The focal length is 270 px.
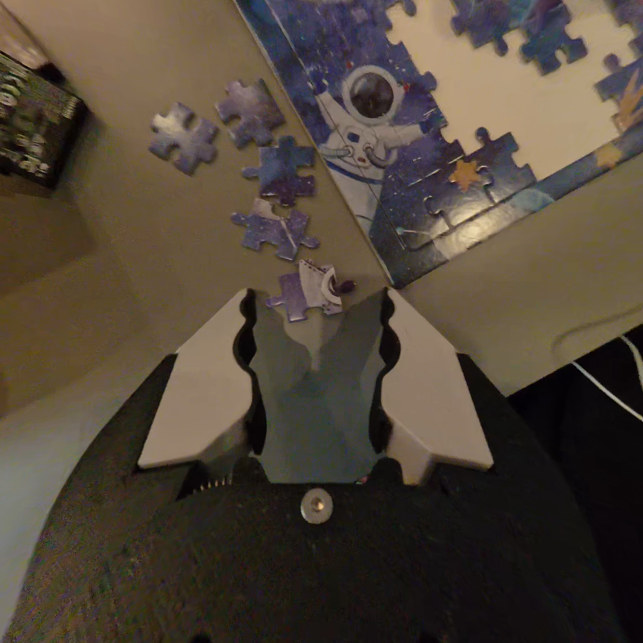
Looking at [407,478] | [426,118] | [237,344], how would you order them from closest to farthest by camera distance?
[407,478] → [237,344] → [426,118]

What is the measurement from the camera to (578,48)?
149 mm

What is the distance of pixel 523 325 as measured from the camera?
0.15m

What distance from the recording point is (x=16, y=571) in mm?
151

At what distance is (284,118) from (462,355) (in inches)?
6.08

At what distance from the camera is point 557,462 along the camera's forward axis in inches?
5.95

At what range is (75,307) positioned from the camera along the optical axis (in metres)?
0.15

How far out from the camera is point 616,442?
14.1 cm

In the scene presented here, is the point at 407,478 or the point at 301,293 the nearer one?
the point at 407,478

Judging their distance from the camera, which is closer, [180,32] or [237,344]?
[237,344]

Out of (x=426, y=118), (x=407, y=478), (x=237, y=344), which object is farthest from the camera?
(x=426, y=118)

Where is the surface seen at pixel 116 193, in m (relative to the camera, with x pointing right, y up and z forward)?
(-0.114, 0.071, 0.151)

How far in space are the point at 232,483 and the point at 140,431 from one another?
2.7 centimetres

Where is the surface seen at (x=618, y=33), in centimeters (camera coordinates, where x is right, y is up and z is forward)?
(16.4, 15.9, 14.9)

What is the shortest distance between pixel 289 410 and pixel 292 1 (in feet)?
0.75

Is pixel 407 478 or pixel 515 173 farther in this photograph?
pixel 515 173

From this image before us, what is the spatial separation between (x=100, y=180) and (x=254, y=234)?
91 mm

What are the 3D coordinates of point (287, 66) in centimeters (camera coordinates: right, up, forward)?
(-1.9, 14.2, 15.0)

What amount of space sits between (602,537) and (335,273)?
188mm

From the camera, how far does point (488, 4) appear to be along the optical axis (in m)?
0.15

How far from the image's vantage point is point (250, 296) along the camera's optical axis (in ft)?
0.42

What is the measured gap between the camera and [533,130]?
0.15 m

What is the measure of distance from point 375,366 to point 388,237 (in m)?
0.07
